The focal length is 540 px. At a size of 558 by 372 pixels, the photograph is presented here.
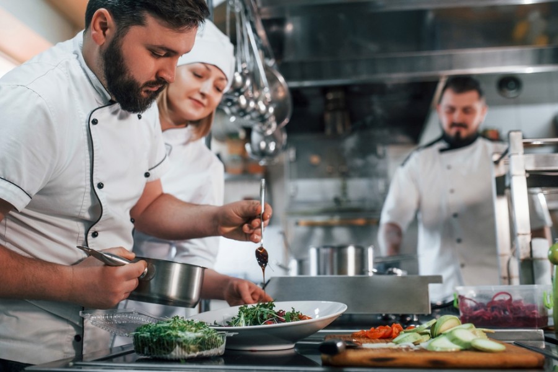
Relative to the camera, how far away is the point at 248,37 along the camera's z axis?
2.81m

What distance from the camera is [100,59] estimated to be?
1281 millimetres

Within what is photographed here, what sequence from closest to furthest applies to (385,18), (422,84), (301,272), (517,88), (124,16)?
(124,16) < (301,272) < (385,18) < (422,84) < (517,88)

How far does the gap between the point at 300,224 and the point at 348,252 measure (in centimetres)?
303

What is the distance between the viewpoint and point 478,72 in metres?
3.47

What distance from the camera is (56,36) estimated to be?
3049 mm

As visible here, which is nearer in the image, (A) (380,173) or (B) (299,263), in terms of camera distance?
(B) (299,263)

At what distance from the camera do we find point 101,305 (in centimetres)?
109

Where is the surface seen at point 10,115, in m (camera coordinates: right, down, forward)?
(-0.52, -0.14, 1.06)

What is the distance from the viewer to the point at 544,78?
5031 millimetres

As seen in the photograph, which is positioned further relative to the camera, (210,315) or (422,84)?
(422,84)

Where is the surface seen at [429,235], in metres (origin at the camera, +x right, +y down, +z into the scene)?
(0.97, 0.32, 3.48)

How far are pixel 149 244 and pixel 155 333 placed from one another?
3.45 ft

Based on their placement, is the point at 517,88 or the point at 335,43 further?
the point at 517,88

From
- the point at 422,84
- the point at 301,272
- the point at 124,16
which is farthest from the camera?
the point at 422,84

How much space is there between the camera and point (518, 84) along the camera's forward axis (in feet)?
16.8

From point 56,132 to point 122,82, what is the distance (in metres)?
0.21

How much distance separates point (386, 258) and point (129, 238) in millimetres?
1056

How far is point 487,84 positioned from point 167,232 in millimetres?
4357

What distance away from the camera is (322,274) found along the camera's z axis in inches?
84.7

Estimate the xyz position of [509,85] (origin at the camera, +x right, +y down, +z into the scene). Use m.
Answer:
(2.17, -0.95, 5.12)

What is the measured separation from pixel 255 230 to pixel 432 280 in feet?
1.76

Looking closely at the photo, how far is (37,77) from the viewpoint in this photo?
3.82 feet
